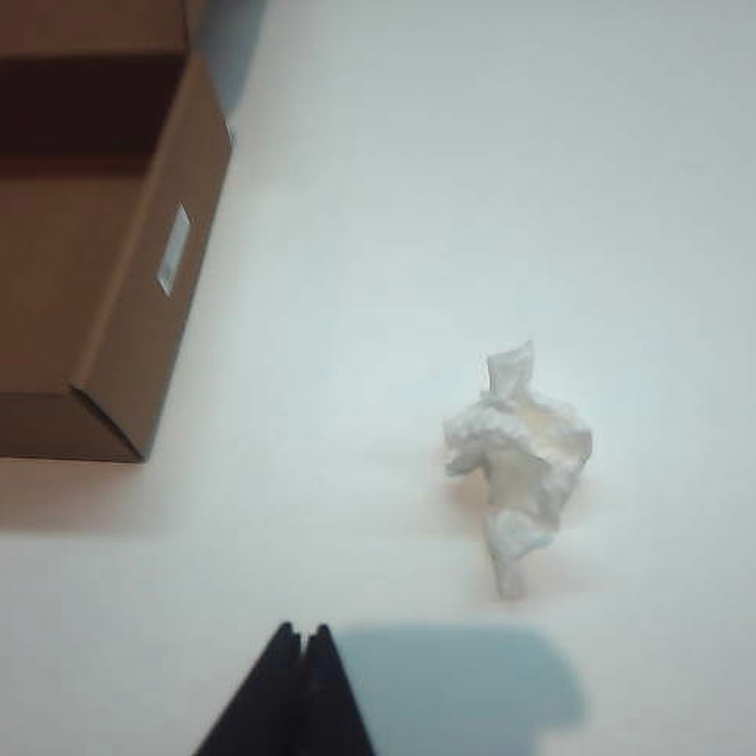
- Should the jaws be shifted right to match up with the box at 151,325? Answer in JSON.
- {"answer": false}
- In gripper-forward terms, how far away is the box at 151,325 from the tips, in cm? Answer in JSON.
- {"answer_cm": 19.6}
